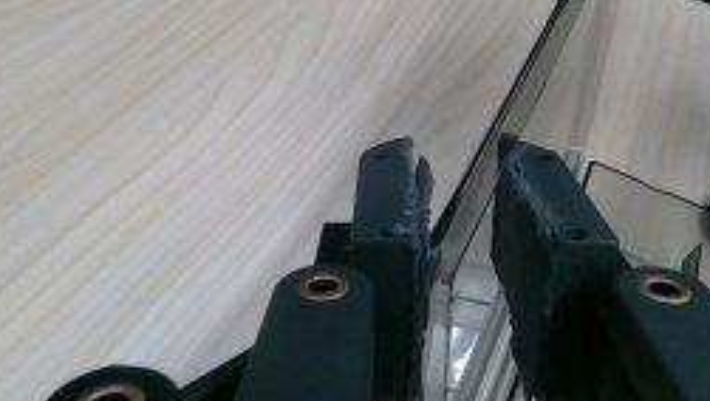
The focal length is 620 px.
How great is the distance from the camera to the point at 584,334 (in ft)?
0.242

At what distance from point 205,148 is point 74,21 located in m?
0.133

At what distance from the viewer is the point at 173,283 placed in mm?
266

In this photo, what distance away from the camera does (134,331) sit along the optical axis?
0.251 metres

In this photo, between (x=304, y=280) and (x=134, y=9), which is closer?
(x=304, y=280)

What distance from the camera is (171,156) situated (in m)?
0.311

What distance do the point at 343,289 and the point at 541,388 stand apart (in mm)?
28

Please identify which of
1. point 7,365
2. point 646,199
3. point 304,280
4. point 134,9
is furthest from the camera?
point 134,9

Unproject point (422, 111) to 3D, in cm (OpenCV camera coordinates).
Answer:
(4.0, -5.2, 35.1)

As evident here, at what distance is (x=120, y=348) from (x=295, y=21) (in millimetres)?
233

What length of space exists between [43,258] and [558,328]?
0.814ft

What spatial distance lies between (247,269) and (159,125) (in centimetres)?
10.1

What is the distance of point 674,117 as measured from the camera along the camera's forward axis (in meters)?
0.372

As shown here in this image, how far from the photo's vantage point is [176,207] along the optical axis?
0.291 metres

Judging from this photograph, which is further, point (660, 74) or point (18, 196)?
point (660, 74)

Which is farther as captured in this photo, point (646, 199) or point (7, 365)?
point (646, 199)

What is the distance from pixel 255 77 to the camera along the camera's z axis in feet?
1.167

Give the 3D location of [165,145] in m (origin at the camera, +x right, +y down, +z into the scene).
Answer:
(-0.094, -0.028, 0.315)

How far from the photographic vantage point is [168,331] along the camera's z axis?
0.253m

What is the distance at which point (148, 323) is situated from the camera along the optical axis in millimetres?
254

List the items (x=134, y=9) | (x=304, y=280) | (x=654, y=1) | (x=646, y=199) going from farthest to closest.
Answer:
(x=654, y=1) → (x=134, y=9) → (x=646, y=199) → (x=304, y=280)

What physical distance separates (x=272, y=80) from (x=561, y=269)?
302 millimetres

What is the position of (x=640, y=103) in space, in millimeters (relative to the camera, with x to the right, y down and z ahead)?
(184, -62, 378)
